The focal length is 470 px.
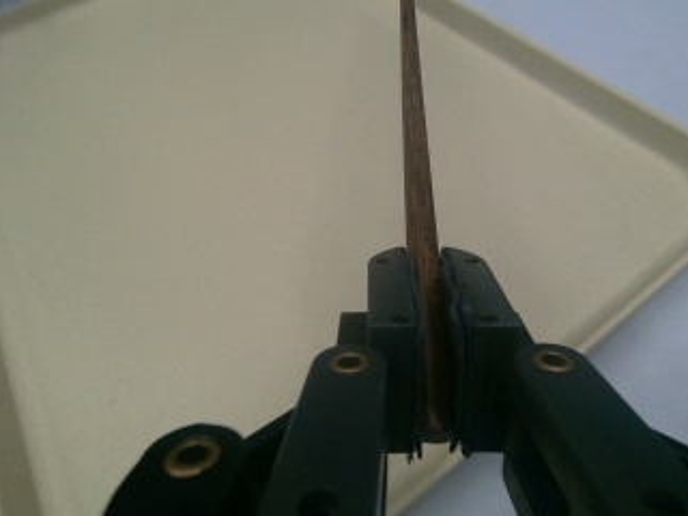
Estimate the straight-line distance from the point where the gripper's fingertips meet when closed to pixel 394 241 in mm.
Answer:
74

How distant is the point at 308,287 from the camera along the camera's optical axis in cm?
18.0

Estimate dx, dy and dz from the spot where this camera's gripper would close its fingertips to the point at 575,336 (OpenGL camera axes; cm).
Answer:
(5.9, -2.0, -3.9)

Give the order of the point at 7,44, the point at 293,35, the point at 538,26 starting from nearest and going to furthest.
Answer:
the point at 538,26 → the point at 293,35 → the point at 7,44

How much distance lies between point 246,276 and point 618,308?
137 millimetres

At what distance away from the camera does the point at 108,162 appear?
239 mm

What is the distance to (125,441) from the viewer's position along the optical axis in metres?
0.16

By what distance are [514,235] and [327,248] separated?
0.240 ft

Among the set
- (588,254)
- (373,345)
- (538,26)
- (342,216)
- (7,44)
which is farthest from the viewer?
(7,44)

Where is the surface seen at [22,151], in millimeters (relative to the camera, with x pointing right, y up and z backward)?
(-165, 55, -254)

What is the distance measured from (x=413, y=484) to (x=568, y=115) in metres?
0.17

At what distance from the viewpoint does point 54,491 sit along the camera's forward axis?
154mm

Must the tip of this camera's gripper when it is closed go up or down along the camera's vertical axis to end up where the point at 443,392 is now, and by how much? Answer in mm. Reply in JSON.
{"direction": "down", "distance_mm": 18}

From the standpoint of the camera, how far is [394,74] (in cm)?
24.1

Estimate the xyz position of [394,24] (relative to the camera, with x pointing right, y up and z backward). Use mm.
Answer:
(29, 134, -265)

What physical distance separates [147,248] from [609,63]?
0.24 meters

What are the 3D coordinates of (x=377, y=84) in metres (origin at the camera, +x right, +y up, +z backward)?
(0.017, 0.089, -0.239)

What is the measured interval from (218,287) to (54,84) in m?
0.19

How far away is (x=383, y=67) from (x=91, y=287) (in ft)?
0.57

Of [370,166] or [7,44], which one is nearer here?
[370,166]

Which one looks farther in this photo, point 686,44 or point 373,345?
point 686,44

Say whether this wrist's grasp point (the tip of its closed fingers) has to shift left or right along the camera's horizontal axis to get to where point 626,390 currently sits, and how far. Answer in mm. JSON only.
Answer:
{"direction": "right", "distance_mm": 71}

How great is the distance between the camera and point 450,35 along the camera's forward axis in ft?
0.82

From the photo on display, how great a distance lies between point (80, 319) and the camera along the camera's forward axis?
19.0cm

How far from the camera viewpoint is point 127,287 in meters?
0.19

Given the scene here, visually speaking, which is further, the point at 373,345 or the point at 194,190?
the point at 194,190

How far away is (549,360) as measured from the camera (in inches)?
2.72
